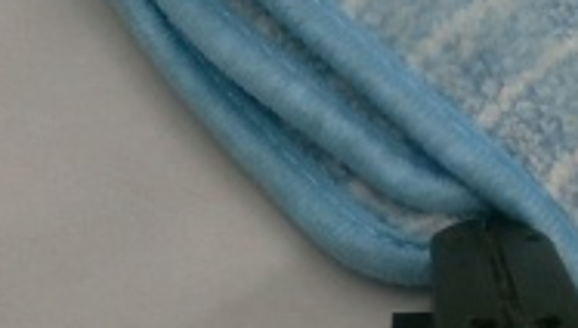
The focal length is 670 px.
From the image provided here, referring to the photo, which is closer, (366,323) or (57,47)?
(366,323)

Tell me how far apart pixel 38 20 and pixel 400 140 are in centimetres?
6.9

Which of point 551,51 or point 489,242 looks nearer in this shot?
point 489,242

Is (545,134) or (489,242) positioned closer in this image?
(489,242)

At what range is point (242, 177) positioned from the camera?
0.115 metres

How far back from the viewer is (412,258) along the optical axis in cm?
9.1

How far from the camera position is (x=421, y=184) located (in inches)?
3.65

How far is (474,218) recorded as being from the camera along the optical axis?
0.093 m

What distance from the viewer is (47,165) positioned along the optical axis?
0.376 feet

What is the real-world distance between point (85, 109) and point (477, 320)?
0.077 metres

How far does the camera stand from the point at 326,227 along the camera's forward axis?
10.6 centimetres

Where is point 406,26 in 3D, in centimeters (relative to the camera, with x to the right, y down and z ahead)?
(2.0, -2.3, 11.4)

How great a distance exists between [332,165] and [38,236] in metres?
0.046

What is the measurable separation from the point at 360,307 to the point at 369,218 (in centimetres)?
1.5

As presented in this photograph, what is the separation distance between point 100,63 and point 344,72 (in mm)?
43

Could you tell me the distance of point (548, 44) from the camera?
11.8 centimetres

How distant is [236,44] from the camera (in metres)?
0.112

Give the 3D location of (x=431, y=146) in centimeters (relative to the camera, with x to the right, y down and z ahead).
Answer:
(2.0, -0.2, 9.2)

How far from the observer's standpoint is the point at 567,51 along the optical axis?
118 mm

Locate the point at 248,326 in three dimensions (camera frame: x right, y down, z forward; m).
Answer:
(-0.006, 0.025, 0.103)
